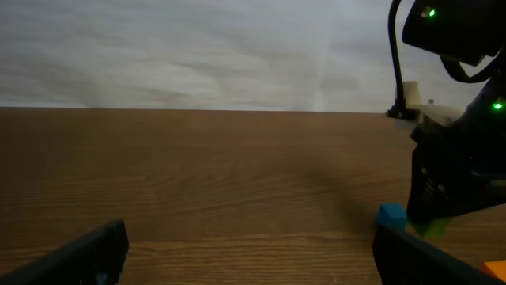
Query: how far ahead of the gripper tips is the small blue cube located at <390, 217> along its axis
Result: Measured along the approach axis, the fingertips are short of the small blue cube located at <390, 217> by 184 mm.
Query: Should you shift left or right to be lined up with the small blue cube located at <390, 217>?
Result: Horizontally, the small blue cube located at <390, 217> is offset from the gripper to the right.
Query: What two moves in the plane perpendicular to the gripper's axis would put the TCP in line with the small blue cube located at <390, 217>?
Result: To line the gripper up with the small blue cube located at <390, 217> in its own frame, it should move 168 mm right and 151 mm down.
